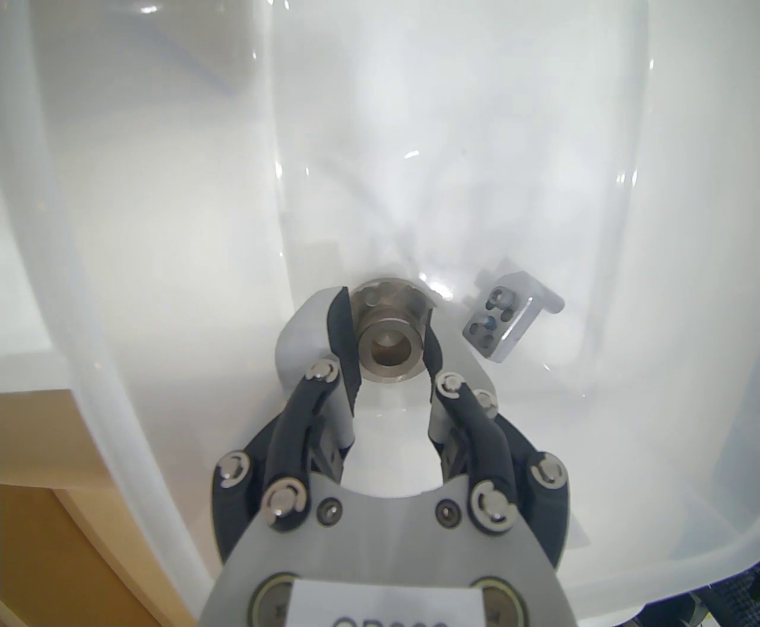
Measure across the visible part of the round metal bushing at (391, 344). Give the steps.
Actual size ≈ 5.1 cm
Edges: (391, 278), (391, 382)
Apparent size = 382 − 278 = 104 px
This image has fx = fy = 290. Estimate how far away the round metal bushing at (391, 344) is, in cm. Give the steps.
Depth = focal length × actual size / apparent size = 290 × 5.1 / 104 = 14.2 cm
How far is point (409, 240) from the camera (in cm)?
14.0
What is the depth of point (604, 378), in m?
0.167
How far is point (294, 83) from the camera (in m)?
0.119
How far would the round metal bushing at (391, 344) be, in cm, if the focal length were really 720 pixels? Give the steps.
Depth = focal length × actual size / apparent size = 720 × 5.1 / 104 = 35.3 cm
